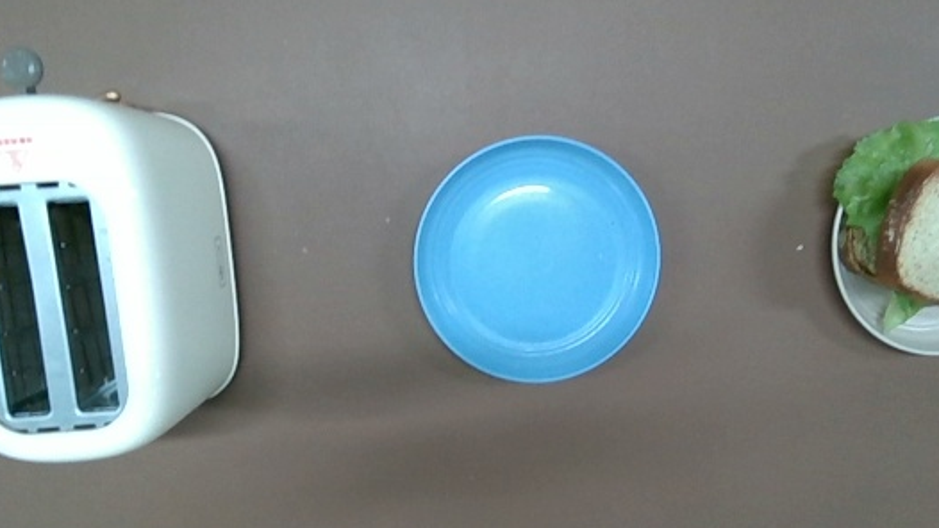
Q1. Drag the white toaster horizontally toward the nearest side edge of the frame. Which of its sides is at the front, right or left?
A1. left

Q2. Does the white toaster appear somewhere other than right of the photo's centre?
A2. yes

